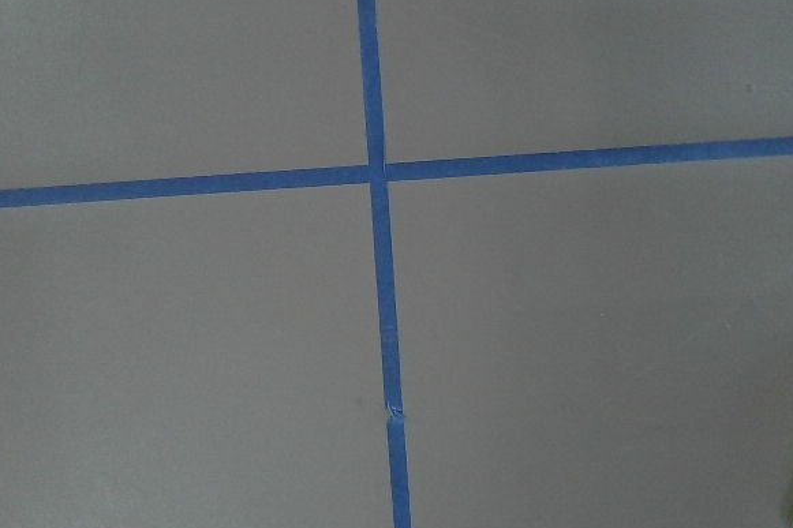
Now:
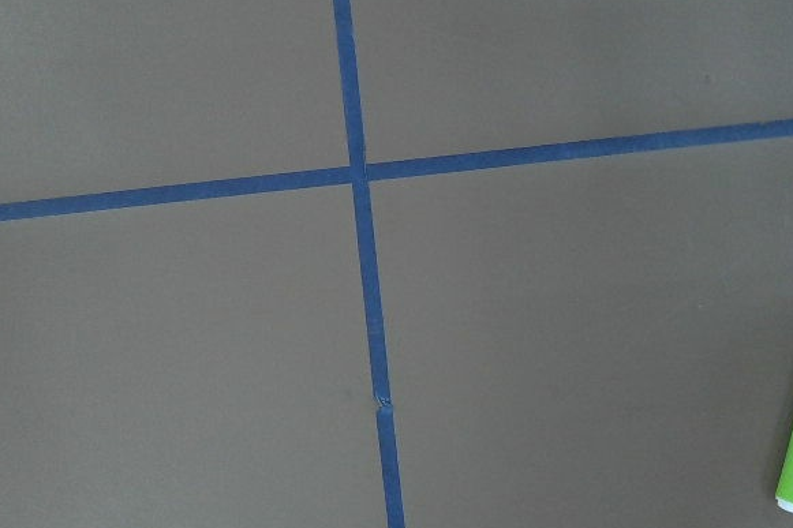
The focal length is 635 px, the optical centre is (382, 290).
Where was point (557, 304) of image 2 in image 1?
[579, 318]
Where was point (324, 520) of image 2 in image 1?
out of view
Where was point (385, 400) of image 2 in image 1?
[397, 410]
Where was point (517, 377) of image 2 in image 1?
[534, 391]
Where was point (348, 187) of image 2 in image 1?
[366, 187]
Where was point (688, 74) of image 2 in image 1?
[730, 81]
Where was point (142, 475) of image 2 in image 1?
[143, 476]
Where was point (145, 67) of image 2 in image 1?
[156, 51]
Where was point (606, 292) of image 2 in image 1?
[631, 308]
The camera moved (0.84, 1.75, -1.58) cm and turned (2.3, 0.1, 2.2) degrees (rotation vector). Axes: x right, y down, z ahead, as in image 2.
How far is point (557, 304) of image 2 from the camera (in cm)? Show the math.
In image 1: (579, 318)
Lens distortion: small
Corrected for the turn = (579, 318) rotated by (-2.3, -0.1, -2.2) degrees = (580, 336)
Shift in y = 336 - 304 = 32 px
Pixels from centre = 336 - 290 = 46 px
Depth = (focal length · move down - pixels from centre · move ahead) / shift = (635 · 1.75 - 46 · (-1.58)) / 32 = (1111.25 - (-72.68)) / 32 = 1183.93 / 32 = 37.0 cm
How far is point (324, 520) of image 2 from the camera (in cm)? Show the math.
In image 1: out of view, so can't triangulate
Estimated depth ≈ 37.6 cm
